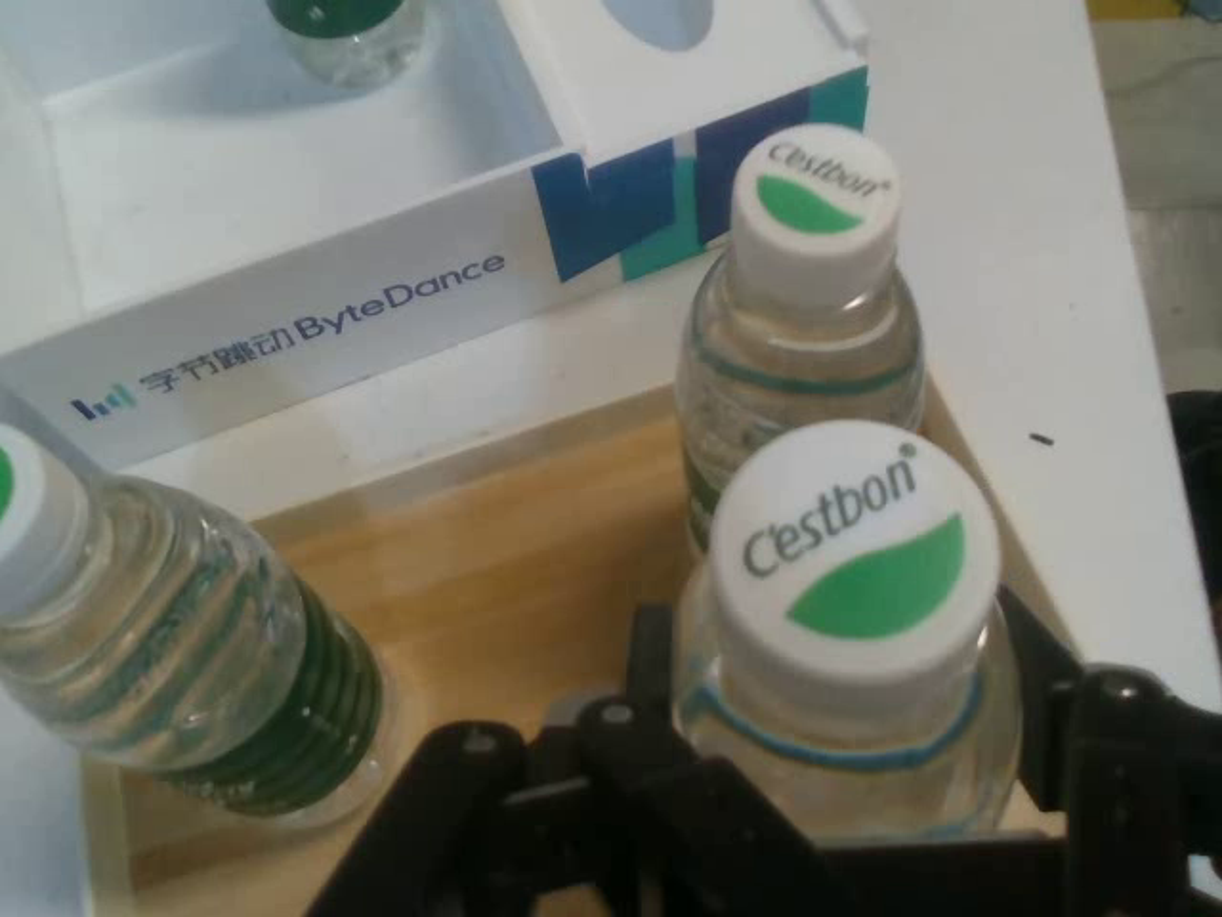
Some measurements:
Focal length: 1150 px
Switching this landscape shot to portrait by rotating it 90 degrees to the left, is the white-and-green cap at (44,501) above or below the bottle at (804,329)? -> below
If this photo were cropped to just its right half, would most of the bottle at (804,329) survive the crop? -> yes
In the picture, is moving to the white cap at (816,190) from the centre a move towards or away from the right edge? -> towards
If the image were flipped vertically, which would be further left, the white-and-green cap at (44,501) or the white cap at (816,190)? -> the white-and-green cap
